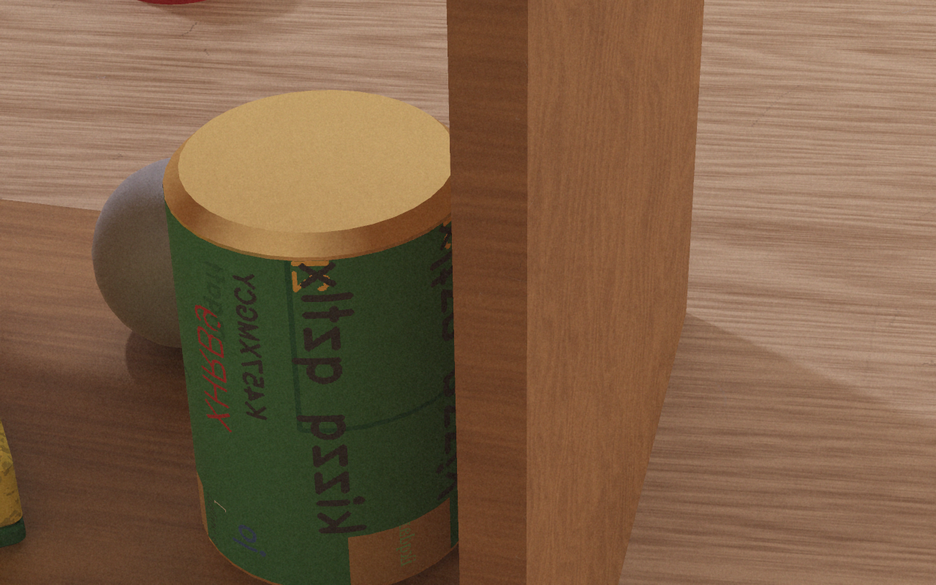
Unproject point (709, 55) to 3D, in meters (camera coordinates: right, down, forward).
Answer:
(0.093, -0.091, 0.776)

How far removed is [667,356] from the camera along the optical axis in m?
0.593

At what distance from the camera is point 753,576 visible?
53.5 centimetres

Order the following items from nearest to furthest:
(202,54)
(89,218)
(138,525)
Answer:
(138,525) → (89,218) → (202,54)

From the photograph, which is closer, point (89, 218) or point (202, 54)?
point (89, 218)

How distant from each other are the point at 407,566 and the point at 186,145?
0.394 feet

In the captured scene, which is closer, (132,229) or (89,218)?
(132,229)

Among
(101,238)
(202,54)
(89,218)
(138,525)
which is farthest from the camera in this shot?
(202,54)

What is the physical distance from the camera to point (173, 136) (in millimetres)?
731

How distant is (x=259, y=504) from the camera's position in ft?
1.627

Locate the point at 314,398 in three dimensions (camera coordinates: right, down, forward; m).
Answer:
(-0.036, 0.025, 0.472)

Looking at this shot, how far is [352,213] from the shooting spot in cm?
45.7

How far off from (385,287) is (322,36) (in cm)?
35.2

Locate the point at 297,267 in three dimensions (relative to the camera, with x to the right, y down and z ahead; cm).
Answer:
(-3.8, -0.6, 45.1)

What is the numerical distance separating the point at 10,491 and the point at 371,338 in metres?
0.118

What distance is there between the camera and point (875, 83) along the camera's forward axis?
2.480 feet

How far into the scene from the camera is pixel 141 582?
0.518 meters

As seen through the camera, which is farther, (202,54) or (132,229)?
(202,54)

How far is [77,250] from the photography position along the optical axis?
2.121 ft

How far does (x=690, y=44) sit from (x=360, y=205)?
13.4 cm

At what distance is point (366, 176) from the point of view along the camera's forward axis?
47.0 centimetres

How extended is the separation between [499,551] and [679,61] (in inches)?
7.76

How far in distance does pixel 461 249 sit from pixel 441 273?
13.4cm
